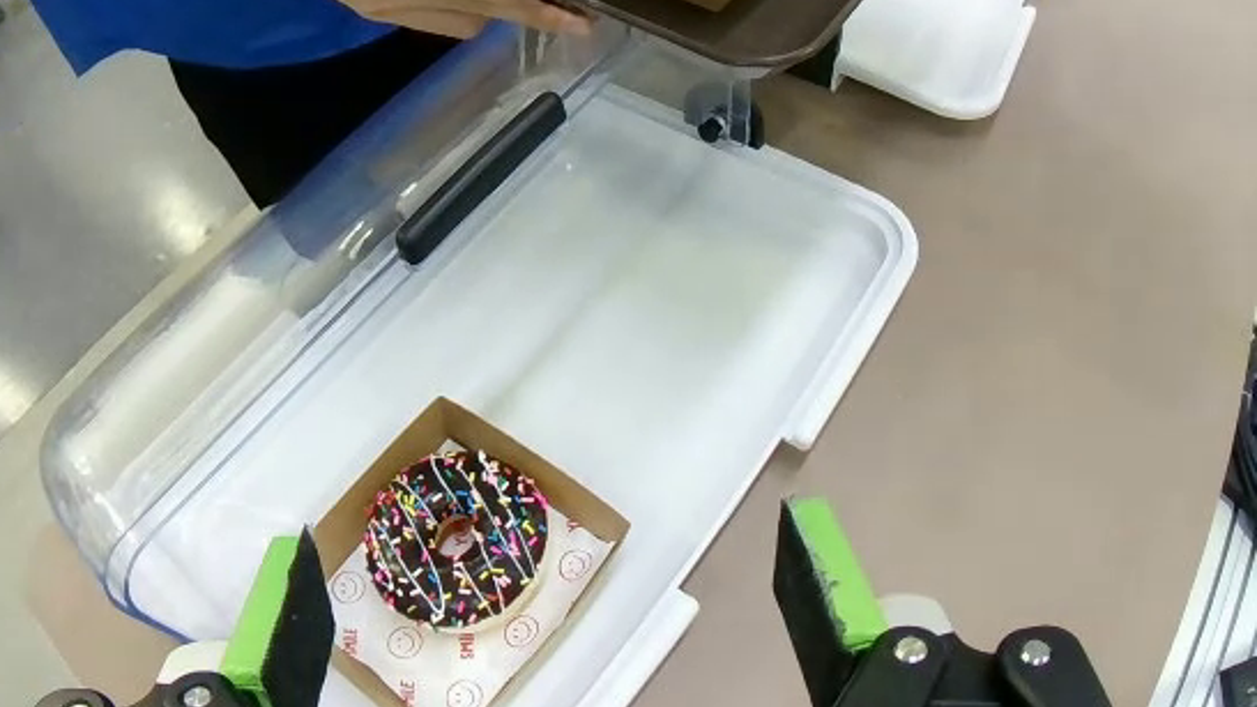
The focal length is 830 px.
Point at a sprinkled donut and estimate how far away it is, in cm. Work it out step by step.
Pixel: (456, 528)
Edges: (426, 622), (483, 453)
Apparent size = √((483 - 426)² + (622 - 453)²) = 178 px
Actual size ≈ 9.0 cm
Depth = focal length · actual size / apparent size = 830 · 9.0 / 178 = 42.0 cm
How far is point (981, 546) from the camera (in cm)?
38.3
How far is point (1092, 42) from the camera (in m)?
0.594
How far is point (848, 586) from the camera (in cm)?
10.3
